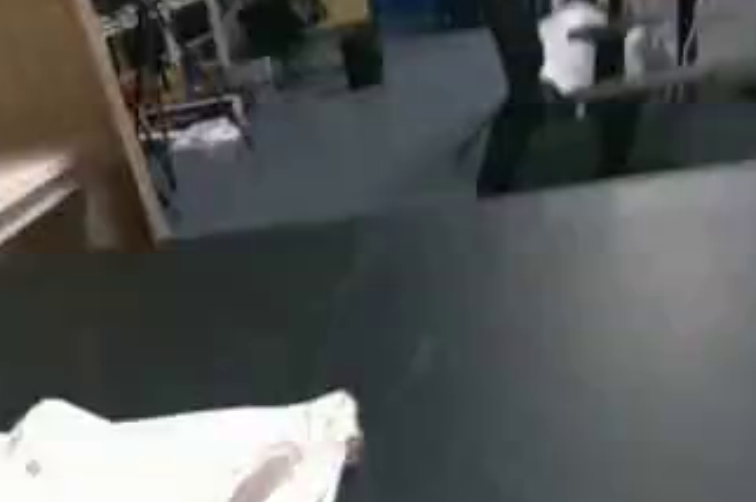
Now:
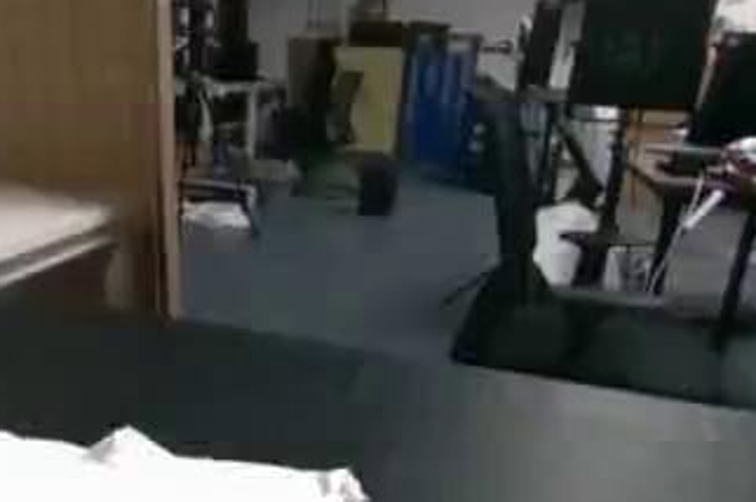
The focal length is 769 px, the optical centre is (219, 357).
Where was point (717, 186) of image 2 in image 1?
out of view
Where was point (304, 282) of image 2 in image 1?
[311, 176]
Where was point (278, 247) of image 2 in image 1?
[272, 148]
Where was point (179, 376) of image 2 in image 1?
[149, 310]
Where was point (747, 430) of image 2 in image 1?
out of view
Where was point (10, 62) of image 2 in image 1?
out of view
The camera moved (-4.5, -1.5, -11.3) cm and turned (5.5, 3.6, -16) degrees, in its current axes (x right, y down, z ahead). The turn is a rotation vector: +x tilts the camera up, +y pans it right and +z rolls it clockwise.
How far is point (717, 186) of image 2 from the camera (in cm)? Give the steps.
In image 1: out of view, so can't triangulate
Depth ≈ 196.1 cm
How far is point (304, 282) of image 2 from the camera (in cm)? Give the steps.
In image 1: (311, 176)
Lens distortion: small
With the camera's turn undone = (311, 176) rotated by (-5.5, -3.6, 16) degrees = (297, 277)
Parallax in x = 297 - 304 = -7 px, too small to triangulate
Depth ≈ 395.1 cm
